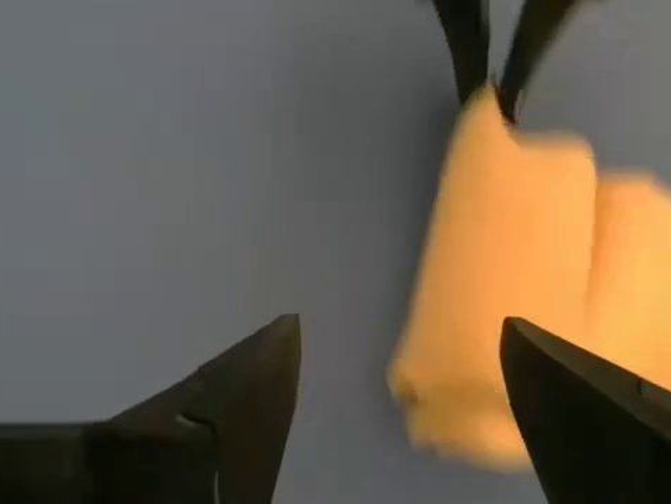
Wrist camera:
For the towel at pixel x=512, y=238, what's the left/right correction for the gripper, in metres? Close to 0.048 m right.
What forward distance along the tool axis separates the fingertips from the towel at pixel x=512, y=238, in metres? 0.073 m more.
